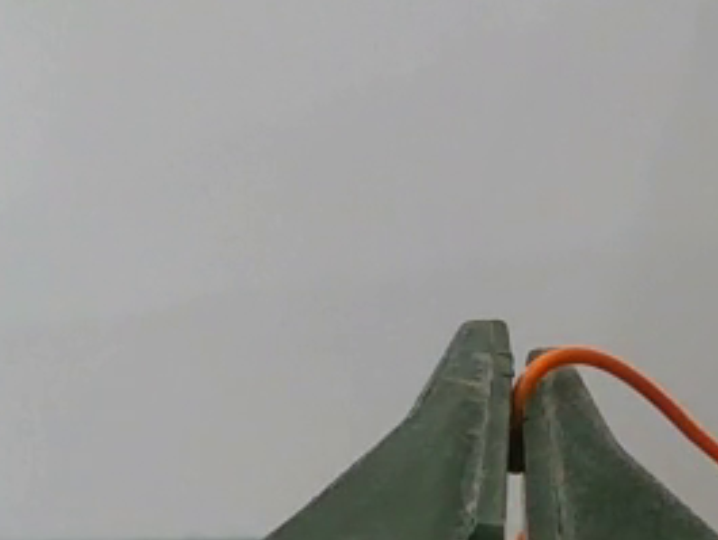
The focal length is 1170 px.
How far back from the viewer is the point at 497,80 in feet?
2.323

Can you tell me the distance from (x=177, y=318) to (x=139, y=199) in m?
0.073

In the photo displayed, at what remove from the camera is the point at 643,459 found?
735 mm

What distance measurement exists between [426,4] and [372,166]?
10.3 centimetres

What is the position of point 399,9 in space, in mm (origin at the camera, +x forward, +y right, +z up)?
(701, 26, 156)

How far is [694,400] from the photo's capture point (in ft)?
2.410

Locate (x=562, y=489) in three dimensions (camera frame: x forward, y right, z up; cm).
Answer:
(9.3, 1.6, -1.8)

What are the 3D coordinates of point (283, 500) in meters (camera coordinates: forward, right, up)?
(0.726, -0.043, -0.138)

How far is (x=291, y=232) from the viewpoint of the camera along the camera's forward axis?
2.331ft

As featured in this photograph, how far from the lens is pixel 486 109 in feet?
2.327

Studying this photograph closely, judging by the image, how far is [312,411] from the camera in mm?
722

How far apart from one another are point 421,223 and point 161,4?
0.198m

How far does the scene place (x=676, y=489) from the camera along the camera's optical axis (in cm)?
73.7

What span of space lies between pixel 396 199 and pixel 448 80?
0.079m

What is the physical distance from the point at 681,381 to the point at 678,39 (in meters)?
0.217

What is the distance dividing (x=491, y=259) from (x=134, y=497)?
25.4cm

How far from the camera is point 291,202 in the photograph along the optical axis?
2.325 ft

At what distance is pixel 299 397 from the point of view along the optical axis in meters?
0.720
